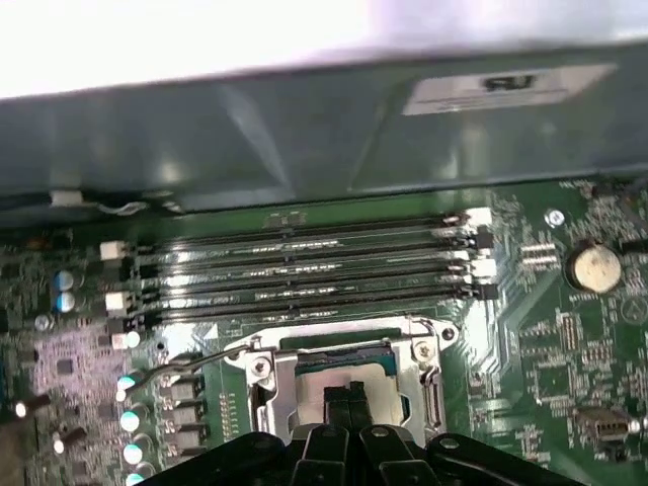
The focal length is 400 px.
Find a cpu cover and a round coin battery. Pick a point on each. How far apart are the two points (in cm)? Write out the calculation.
Cpu cover: pixel (424, 377), depth ≈ 17.1 cm
Round coin battery: pixel (592, 268), depth ≈ 17.1 cm
Gap in the image plane ≈ 8.6 cm
Depth gap = 17.1 - 17.1 = 0.0 cm
Straight-line distance = √(gap in the image plane² + depth gap²) = √(8.6² + 0.0²) = 8.6 cm
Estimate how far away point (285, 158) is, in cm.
10.4
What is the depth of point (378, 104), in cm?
7.0
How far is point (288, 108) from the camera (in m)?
0.070
